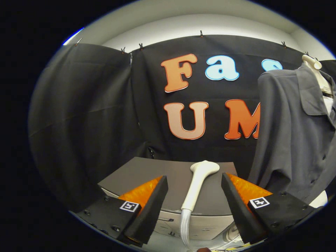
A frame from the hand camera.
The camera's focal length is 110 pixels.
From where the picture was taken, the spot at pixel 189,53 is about 81.3 centimeters away.
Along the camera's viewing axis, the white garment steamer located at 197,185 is 29.2 centimeters out.
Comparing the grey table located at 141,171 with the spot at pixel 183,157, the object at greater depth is the spot at pixel 183,157.
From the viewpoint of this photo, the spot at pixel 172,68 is 89.3 centimeters away.
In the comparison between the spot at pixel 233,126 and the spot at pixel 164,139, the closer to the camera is the spot at pixel 233,126.
